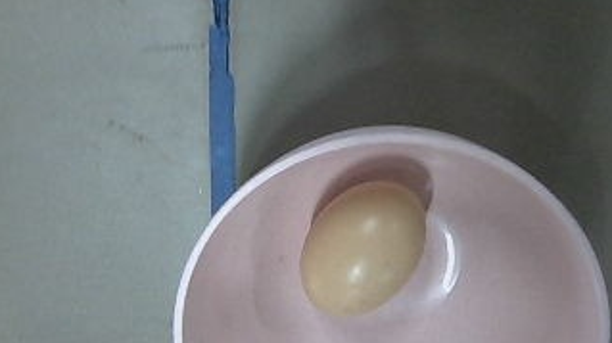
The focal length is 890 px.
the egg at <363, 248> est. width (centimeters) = 4.5
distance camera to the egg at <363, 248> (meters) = 0.328
